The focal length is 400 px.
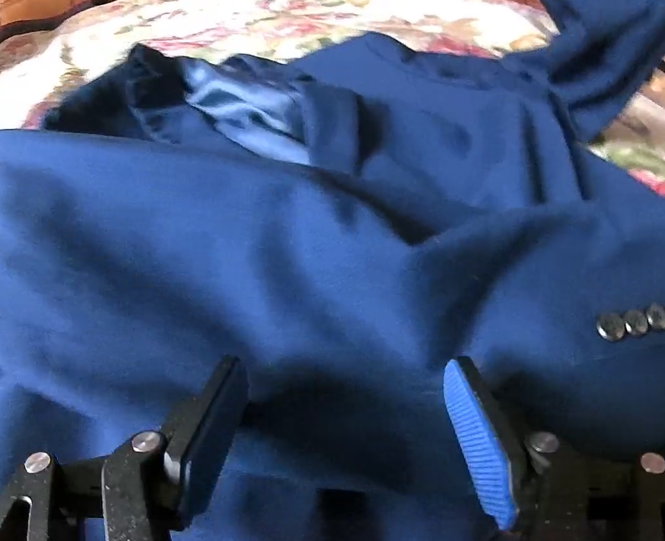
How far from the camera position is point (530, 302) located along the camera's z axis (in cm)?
13.5

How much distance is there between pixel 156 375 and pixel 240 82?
0.759ft

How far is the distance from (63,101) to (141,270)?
8.71 inches

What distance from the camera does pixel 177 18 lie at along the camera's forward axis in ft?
2.586

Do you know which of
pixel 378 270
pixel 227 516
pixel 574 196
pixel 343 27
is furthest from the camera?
pixel 343 27

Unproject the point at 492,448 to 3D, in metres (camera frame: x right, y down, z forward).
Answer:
(0.034, 0.038, 0.073)

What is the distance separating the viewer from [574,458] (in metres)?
0.064

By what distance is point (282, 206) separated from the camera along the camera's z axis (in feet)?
0.459

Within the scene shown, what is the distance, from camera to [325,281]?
13.2cm

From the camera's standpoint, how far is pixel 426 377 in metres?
0.124

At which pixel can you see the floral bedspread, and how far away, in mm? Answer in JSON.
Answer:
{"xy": [355, 11], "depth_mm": 753}

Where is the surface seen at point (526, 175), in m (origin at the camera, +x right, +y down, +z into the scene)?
(0.107, -0.053, 0.195)

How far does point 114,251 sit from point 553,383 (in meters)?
0.165

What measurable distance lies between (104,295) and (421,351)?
11.0 cm

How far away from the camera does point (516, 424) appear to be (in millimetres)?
79

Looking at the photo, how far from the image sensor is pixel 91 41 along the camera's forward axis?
71.9cm

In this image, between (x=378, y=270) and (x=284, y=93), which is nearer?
(x=378, y=270)

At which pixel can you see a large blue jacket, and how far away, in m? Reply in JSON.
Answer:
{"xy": [240, 249], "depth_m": 0.135}

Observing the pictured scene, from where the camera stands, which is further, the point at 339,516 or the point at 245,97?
the point at 245,97
